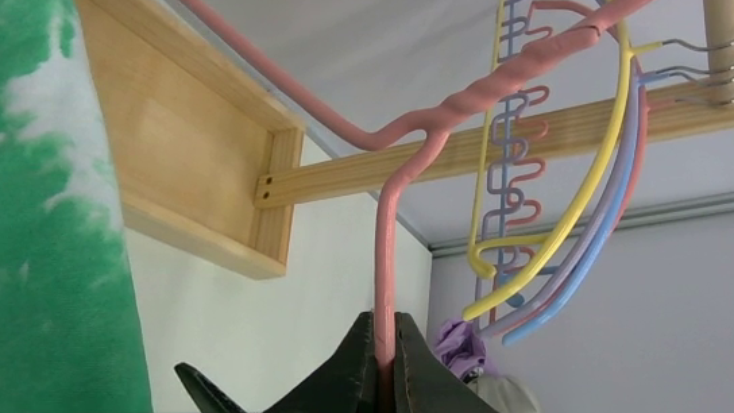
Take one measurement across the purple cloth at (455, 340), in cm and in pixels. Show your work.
Real span ≈ 9.9 cm
Endpoints: (444, 322), (475, 374)
Span in the image = √((475 − 444)² + (374 − 322)²) = 61 px
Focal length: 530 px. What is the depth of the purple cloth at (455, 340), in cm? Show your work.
Distance from the camera = focal length × real span ÷ span in the image = 530 × 9.9 ÷ 61 = 86.0 cm
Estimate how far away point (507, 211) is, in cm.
42.6
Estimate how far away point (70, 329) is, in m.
0.16
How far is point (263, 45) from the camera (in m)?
0.74
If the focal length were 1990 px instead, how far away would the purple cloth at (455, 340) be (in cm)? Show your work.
Distance from the camera = focal length × real span ÷ span in the image = 1990 × 9.9 ÷ 61 = 323.0 cm
